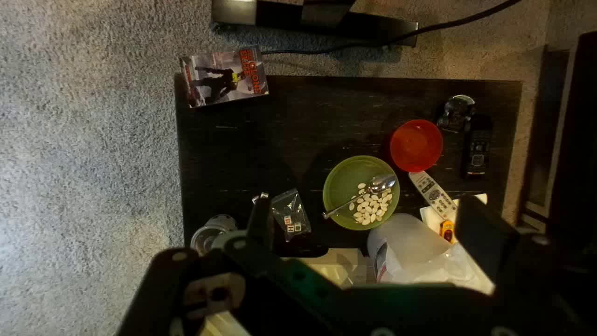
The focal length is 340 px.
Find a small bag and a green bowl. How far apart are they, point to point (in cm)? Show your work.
Small bag: pixel (291, 214), depth: about 83.7 cm
Green bowl: pixel (354, 186), depth: about 81.6 cm
Offset in the image plane: about 16.6 cm
Depth offset = 83.7 - 81.6 = 2.1 cm
Straight-line distance = sqrt(offset in the image plane^2 + depth offset^2) = sqrt(16.6^2 + 2.1^2) = 16.7 cm
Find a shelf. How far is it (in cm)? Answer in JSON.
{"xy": [345, 256], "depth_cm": 84.8}
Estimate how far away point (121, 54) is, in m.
1.159
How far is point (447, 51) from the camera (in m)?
1.143
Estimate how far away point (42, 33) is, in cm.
113.3
